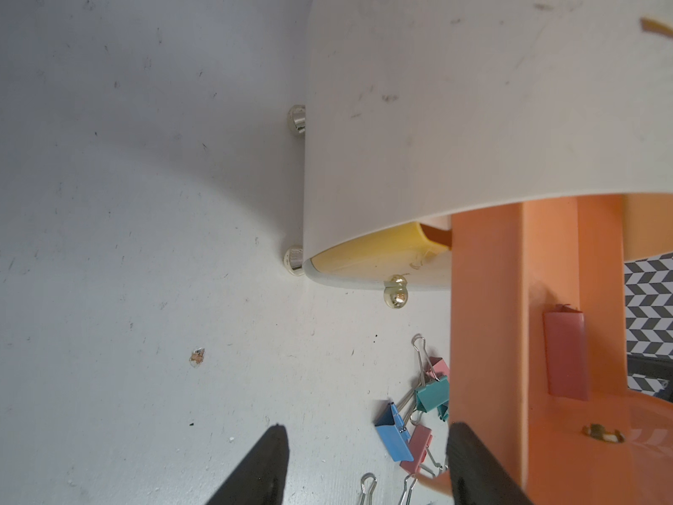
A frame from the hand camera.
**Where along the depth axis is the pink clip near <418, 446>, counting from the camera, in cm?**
Its depth is about 32.2 centimeters.

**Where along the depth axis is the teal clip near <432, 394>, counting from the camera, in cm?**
Its depth is about 33.4 centimeters.

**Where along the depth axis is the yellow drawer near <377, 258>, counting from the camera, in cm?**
Its depth is about 13.7 centimeters.

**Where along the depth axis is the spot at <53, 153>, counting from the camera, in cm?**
Its depth is about 18.4 centimeters.

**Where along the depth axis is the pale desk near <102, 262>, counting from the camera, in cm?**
Its depth is about 18.9 centimeters.

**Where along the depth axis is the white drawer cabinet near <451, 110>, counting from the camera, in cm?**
Its depth is about 10.6 centimeters.

